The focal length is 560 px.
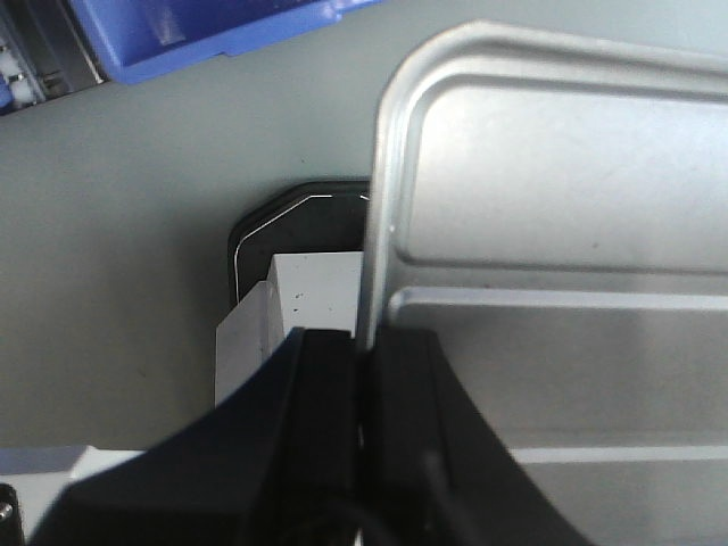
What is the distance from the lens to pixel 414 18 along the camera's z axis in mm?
1019

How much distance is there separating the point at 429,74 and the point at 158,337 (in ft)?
3.297

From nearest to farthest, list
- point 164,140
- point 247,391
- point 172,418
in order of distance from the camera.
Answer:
point 247,391 < point 164,140 < point 172,418

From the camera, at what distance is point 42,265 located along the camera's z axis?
1002mm

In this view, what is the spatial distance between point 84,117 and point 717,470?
102.2 centimetres

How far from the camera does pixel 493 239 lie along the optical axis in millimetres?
119

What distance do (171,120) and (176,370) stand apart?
18.57 inches

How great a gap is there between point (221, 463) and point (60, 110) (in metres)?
1.183

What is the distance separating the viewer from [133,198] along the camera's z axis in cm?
90.9

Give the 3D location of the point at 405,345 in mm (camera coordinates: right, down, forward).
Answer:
(11, 19, 111)

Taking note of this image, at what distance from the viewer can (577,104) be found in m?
0.113

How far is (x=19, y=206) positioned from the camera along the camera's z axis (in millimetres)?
1014

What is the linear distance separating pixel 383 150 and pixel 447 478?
61 millimetres

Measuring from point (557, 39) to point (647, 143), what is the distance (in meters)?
0.029

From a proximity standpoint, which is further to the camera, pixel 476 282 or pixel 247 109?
pixel 247 109

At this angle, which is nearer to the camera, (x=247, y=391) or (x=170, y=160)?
(x=247, y=391)

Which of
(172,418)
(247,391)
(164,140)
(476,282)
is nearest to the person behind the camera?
(247,391)

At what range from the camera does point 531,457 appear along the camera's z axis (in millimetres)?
139

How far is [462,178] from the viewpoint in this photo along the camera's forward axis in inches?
4.46

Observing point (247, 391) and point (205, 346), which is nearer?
point (247, 391)

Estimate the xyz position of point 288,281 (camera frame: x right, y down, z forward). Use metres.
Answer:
(-0.096, 0.050, 0.867)

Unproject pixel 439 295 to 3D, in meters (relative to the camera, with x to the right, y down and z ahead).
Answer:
(0.019, 0.010, 0.120)

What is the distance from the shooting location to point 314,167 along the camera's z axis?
884mm
